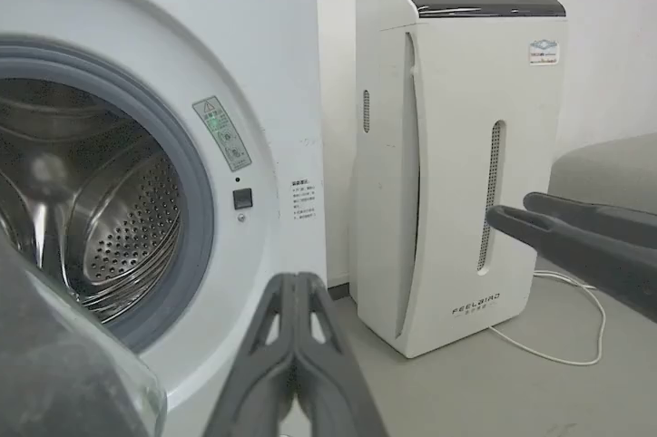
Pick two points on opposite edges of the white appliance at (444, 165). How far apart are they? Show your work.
Real size ≈ 38.9 cm
Opposite edges: (356, 163), (549, 168)
Size in pixels = sqrt((549 - 356)^2 + (168 - 163)^2) = 193 px
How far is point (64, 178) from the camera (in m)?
0.745
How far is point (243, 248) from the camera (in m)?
0.525
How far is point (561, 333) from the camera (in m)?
1.032
